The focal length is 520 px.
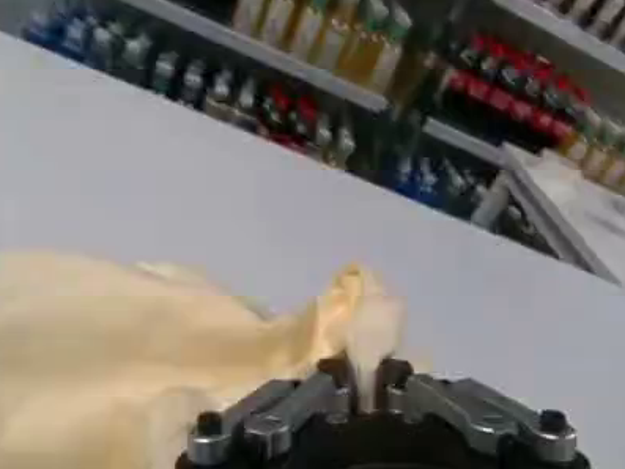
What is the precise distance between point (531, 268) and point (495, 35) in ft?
3.68

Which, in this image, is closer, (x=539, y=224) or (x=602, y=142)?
(x=539, y=224)

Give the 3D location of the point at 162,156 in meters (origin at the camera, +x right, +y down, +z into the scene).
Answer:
(-0.136, -0.071, 0.482)

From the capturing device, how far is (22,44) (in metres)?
0.55

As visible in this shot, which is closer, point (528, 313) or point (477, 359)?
point (477, 359)

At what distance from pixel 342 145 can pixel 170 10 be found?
533 mm

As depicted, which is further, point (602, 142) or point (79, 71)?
point (602, 142)

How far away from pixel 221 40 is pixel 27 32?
1.467 ft

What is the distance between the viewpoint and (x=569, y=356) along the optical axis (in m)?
0.50

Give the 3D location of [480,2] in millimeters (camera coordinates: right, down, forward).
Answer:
(380, -522, 1154)

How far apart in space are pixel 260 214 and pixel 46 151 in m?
0.18

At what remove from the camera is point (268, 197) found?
50.7 centimetres

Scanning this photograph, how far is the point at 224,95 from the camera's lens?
1.33 metres

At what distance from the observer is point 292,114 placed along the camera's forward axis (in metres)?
1.39

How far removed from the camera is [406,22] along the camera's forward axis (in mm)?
1289

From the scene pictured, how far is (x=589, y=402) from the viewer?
0.45 metres

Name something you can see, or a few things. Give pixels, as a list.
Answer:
- T-shirt (63, 384)

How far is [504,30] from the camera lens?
5.074ft
